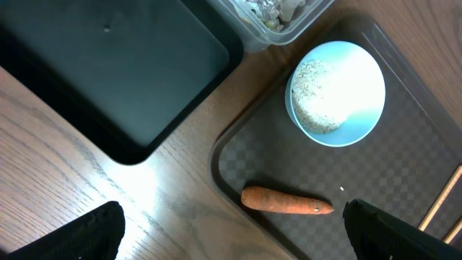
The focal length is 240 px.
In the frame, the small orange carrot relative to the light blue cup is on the left.
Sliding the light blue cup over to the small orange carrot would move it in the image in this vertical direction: down.
